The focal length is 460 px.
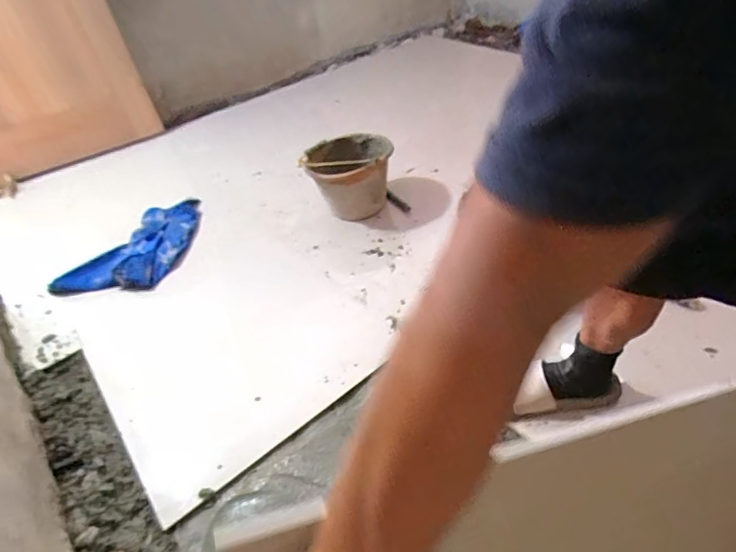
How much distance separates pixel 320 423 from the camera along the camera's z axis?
992 mm

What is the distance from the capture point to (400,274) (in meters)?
1.317

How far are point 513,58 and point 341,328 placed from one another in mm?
1971

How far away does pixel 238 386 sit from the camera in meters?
1.062

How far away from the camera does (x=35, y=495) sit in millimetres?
858

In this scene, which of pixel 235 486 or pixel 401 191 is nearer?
pixel 235 486

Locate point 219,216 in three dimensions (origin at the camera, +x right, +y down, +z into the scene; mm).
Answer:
(-510, -206, 1624)

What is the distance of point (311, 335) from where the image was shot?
116.1cm

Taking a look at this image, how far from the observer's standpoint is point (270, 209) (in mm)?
1666

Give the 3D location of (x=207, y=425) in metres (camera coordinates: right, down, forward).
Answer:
(-0.340, 0.318, 1.006)

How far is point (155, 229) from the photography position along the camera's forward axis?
157.9 cm

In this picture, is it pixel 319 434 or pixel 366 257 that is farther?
pixel 366 257

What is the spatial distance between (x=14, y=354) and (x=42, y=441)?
341 millimetres

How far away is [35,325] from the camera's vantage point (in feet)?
4.529

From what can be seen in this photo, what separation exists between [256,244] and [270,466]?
74.3cm

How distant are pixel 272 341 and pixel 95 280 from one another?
2.085ft

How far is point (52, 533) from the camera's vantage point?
83.1 centimetres

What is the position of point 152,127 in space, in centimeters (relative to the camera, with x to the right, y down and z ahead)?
(-104.7, -72.2, 232.0)

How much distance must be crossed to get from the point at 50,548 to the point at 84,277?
86.1 cm

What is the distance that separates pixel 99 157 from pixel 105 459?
1.585 metres

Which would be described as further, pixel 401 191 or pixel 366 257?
pixel 401 191

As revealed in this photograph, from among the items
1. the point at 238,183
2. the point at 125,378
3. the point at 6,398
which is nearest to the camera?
the point at 6,398

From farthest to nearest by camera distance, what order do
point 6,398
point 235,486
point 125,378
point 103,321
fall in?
point 103,321, point 125,378, point 6,398, point 235,486
